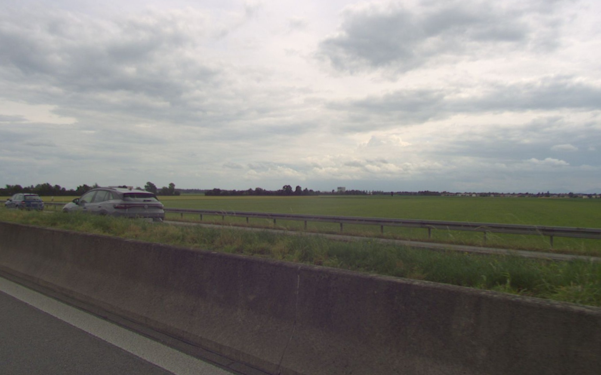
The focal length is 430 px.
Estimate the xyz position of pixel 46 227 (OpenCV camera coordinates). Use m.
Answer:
(-4.49, 0.68, 7.33)

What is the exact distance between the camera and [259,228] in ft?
20.3

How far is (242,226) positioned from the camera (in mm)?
5820

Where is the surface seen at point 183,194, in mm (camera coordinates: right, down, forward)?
(-2998, 164, 10863)

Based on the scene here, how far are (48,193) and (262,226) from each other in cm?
2754

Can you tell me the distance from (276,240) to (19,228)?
352 inches

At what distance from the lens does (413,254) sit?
11.9 metres

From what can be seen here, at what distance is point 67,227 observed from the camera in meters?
7.30

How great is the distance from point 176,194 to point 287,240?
524 cm

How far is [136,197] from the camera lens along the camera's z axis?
39.8 ft

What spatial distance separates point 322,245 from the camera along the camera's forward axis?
1363cm

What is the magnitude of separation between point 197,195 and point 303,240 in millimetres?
5497

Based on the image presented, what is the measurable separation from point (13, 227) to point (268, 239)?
28.1 ft

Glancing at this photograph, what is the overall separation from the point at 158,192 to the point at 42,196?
2162cm

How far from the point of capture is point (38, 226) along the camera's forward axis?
768cm

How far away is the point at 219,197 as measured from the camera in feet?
37.9

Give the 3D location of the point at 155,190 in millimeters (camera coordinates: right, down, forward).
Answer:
(-4052, 96, 11761)

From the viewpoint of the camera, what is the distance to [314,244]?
13.9m
